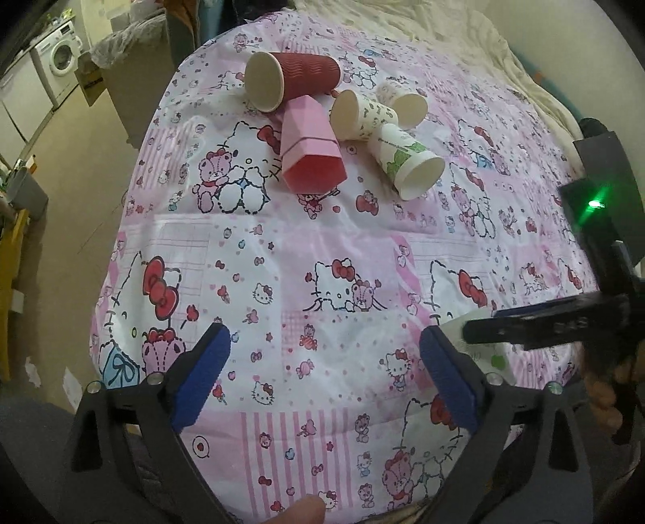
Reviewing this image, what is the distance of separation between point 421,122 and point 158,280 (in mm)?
418

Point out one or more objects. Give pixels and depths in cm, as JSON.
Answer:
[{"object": "cloth", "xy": [282, 250], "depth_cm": 22.9}]

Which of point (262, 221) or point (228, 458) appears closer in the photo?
point (228, 458)

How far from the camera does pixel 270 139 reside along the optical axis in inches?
10.76

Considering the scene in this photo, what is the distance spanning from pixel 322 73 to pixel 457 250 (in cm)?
29.6

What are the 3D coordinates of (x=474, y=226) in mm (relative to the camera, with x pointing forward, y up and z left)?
(307, 46, -215)

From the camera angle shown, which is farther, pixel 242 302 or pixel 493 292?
pixel 493 292

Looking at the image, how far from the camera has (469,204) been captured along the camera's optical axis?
32.1 cm

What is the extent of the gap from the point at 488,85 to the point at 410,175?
0.823m

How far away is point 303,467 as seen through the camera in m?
0.137

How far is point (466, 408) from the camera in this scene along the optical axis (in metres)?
0.064

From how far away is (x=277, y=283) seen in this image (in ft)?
0.702

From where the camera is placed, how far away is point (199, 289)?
191mm

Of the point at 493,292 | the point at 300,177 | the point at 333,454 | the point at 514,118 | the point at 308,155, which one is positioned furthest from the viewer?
the point at 514,118

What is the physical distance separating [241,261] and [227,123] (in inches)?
7.51

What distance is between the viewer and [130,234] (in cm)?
21.5

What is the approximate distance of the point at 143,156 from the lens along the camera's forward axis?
24.4 cm

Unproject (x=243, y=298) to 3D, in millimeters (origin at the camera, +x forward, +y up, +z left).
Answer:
(199, -34, 67)
